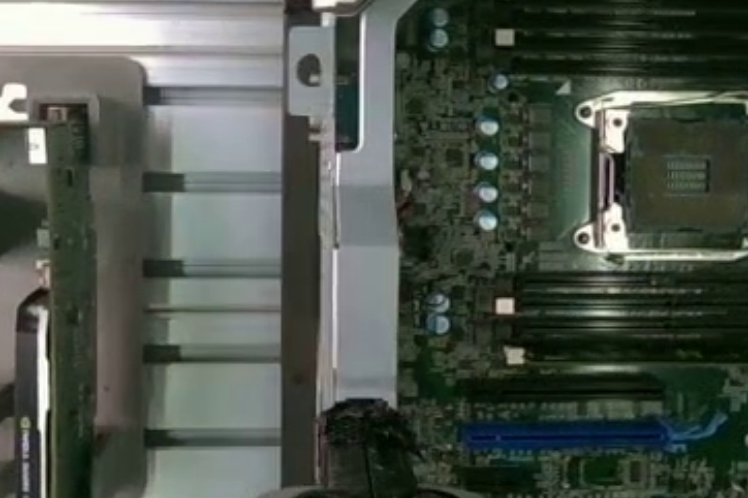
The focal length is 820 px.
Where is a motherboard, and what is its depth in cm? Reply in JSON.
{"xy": [693, 215], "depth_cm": 36.2}
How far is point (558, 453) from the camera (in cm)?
36.7
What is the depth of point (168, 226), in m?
0.38
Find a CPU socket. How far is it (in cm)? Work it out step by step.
Pixel: (684, 160)
Opposite edges: (680, 257), (683, 94)
Apparent size = sqrt((683 - 680)^2 + (257 - 94)^2) = 163 px
Physical size: about 7.3 cm
Distance = focal length * physical size / apparent size = 820 * 7.3 / 163 = 36.7 cm
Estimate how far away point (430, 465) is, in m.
0.36
